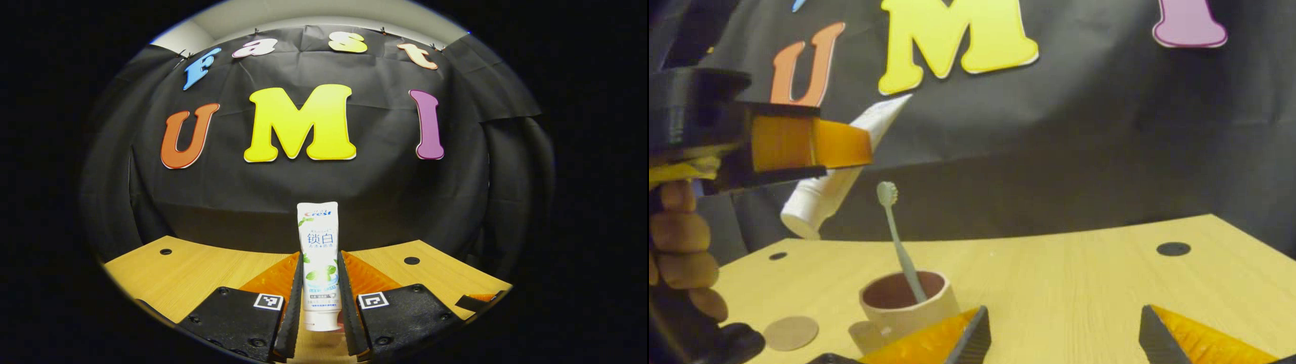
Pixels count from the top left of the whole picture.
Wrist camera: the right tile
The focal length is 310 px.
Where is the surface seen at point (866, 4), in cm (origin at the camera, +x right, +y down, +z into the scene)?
(-33.0, -50.9, 64.1)

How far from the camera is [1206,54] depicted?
383 millimetres

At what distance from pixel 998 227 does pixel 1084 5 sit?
0.522 metres

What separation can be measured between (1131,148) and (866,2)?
30.49 inches

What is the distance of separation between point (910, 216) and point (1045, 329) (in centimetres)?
44.2

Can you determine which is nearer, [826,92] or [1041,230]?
[1041,230]

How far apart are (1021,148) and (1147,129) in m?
0.229

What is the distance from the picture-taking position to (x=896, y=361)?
0.098 metres

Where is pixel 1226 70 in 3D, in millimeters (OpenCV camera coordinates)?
(444, -245, 376)

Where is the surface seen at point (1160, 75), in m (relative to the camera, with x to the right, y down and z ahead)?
(0.315, -0.221, 0.429)

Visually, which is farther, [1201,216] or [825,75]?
[825,75]

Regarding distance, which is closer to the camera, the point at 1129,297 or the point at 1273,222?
the point at 1129,297

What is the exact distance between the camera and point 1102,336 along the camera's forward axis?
229 mm

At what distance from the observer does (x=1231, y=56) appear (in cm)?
36.4

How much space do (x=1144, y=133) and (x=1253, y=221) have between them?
1.045 feet

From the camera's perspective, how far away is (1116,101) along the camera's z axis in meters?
0.469

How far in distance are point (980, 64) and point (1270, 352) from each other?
639 mm

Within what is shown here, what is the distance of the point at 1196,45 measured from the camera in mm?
385

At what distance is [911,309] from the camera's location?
0.637 feet

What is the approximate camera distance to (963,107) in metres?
0.567

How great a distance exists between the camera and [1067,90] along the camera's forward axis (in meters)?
0.493
